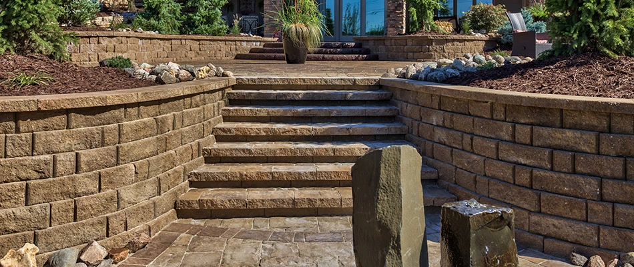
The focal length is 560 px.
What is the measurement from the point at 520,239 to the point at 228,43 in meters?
10.8

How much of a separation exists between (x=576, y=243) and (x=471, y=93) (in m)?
1.52

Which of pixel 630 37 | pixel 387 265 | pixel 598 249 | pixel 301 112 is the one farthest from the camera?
pixel 301 112

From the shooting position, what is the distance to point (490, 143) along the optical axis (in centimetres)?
475

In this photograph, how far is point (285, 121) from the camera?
6574 millimetres

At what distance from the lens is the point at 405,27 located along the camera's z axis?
670 inches

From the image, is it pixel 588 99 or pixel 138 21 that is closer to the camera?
pixel 588 99

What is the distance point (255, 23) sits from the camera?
1889cm

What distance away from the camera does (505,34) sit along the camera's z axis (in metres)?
13.4

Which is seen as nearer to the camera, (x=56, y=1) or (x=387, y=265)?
(x=387, y=265)

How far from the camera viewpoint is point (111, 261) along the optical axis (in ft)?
13.0

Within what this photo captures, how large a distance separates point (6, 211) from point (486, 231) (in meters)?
3.13

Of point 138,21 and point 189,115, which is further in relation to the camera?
point 138,21

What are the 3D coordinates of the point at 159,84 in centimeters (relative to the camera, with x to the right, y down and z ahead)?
(-164, -51, 579)

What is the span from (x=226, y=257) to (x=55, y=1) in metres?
3.69

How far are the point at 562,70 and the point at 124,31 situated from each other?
8869 mm

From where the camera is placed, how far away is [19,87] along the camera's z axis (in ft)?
15.2

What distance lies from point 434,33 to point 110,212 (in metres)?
10.7

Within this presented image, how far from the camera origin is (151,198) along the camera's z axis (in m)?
4.68

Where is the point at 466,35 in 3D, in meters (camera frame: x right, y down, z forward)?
(3.51, -2.29, 13.00)

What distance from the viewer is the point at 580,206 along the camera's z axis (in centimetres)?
408

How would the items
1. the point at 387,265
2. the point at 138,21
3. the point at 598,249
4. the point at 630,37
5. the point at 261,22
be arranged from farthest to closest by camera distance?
the point at 261,22
the point at 138,21
the point at 630,37
the point at 598,249
the point at 387,265

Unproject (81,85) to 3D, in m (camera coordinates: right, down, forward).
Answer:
(-2.12, -0.43, 5.00)
